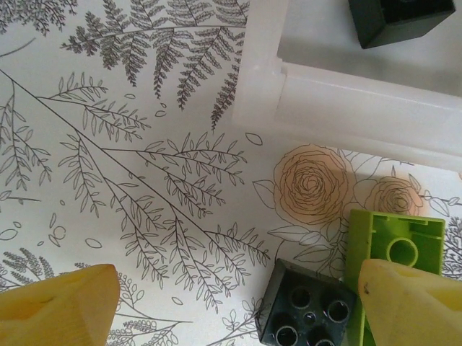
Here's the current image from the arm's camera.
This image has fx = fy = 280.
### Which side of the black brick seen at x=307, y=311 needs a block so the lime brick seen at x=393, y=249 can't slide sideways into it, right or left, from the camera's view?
Right.

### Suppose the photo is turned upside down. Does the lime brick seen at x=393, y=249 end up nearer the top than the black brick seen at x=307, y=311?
No.

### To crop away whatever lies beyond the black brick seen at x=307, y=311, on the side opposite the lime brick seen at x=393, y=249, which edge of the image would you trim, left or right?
Left.

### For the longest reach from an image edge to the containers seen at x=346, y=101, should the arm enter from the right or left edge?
Left.

